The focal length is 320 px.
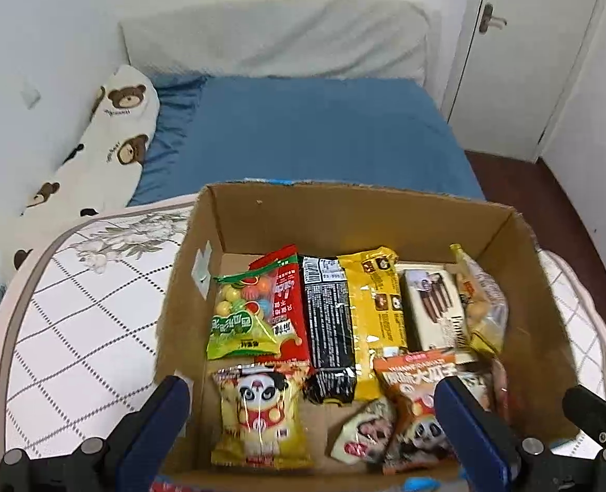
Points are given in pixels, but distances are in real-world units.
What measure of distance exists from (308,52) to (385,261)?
134.8 cm

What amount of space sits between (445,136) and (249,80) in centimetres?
88.2

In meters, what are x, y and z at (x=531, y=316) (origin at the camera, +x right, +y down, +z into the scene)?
(0.231, 0.064, 0.260)

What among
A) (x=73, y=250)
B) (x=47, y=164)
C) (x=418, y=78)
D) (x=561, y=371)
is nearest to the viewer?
(x=561, y=371)

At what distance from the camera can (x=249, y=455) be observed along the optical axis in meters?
0.214

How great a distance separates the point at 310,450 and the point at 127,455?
0.226 metres

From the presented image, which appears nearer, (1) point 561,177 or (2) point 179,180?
(2) point 179,180

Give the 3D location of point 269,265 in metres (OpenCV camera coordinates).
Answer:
(-0.034, 0.019, 0.323)

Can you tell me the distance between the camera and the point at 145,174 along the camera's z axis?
981 millimetres

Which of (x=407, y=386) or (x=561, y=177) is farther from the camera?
(x=561, y=177)

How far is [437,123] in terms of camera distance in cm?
117.1

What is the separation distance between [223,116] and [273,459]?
118.7 centimetres

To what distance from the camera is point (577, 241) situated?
4.578 ft

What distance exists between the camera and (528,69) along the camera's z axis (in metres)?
1.287

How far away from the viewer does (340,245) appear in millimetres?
347

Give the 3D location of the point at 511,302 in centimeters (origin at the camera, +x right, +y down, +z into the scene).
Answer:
(22.6, 5.5, 29.2)

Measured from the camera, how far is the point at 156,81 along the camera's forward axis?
129.3 centimetres

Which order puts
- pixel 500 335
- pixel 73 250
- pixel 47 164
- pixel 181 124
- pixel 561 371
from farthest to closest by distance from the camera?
pixel 181 124 > pixel 47 164 > pixel 73 250 > pixel 500 335 > pixel 561 371

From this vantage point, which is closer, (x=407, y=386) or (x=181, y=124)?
(x=407, y=386)

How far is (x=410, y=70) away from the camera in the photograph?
1.365 m

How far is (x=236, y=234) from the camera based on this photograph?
335 mm

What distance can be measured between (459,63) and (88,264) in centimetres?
179.3

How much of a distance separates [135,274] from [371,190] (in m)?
0.256
